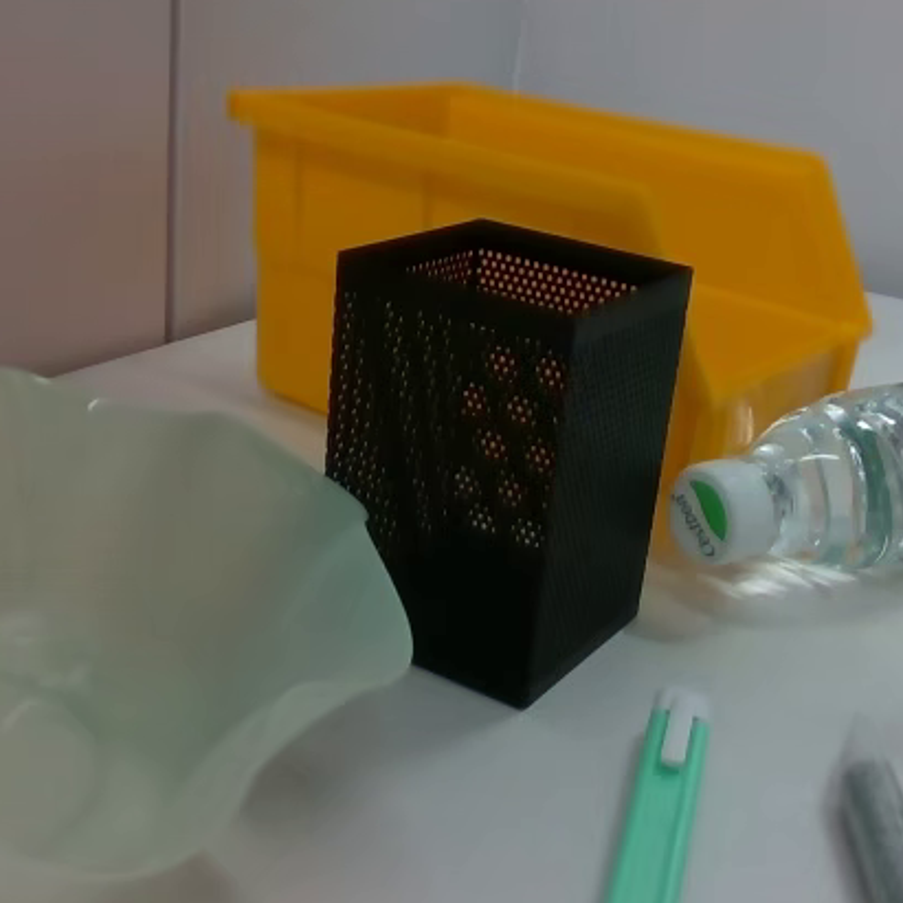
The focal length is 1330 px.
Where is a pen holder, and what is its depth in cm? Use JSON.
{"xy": [504, 370], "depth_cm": 32.5}
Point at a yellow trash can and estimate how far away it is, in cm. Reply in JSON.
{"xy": [392, 161], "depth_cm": 46.4}
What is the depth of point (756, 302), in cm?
53.4
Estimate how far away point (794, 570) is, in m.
0.450
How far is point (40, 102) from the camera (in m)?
0.503
